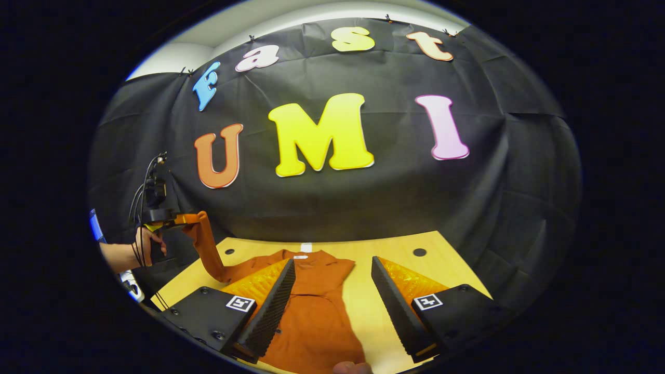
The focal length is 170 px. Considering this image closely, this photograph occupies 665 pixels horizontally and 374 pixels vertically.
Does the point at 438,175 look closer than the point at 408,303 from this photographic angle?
No

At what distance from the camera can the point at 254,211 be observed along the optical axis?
669 mm

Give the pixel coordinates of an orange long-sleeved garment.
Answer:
(311, 317)

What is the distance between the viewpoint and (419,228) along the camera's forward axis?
65.8cm

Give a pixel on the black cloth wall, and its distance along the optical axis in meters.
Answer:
(363, 208), 0.621 meters

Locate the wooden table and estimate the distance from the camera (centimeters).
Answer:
(440, 263), 44.3 centimeters

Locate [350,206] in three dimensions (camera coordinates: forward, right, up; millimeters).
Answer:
(620, 65, -66)

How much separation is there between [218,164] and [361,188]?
0.634 meters

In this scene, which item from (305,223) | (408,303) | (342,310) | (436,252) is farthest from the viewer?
(305,223)

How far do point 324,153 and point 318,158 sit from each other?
3.0 centimetres

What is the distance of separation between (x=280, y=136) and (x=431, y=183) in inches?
24.17

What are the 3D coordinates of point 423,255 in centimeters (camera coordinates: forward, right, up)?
(51.8, 34.2, -27.5)

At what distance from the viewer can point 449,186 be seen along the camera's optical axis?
56.7 centimetres

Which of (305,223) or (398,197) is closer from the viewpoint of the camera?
(398,197)

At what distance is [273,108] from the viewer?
0.559 meters

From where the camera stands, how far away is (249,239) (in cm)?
78.5

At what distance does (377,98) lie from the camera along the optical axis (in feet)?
1.701

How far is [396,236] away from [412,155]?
1.315ft

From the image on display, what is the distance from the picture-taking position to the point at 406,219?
2.101 feet

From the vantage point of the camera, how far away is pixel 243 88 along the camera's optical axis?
542 millimetres
